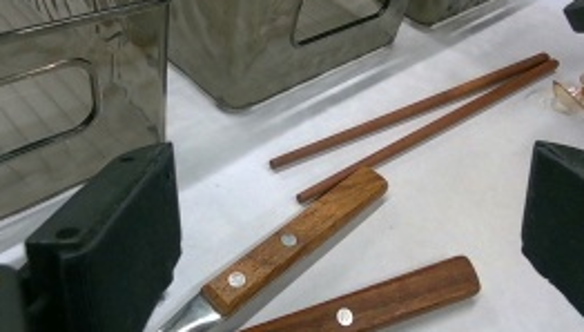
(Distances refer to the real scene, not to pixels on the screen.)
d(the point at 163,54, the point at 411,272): 12.7 cm
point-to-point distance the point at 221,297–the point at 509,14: 36.7 cm
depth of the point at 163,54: 18.7 cm
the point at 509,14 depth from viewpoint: 40.6 cm
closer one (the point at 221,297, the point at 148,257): the point at 148,257
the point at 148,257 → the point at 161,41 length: 11.9 cm
